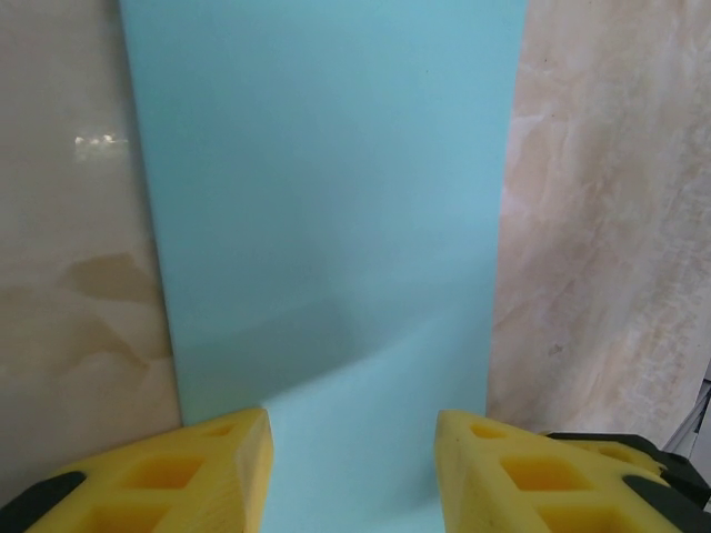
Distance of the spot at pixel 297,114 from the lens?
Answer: Close to 79 millimetres.
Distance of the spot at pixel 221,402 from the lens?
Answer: Close to 85 millimetres.
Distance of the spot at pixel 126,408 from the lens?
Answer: Close to 73 millimetres.
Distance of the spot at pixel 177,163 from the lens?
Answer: Close to 68 millimetres.
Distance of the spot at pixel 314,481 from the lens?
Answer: Close to 109 millimetres.
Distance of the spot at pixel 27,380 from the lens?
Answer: Close to 63 millimetres.
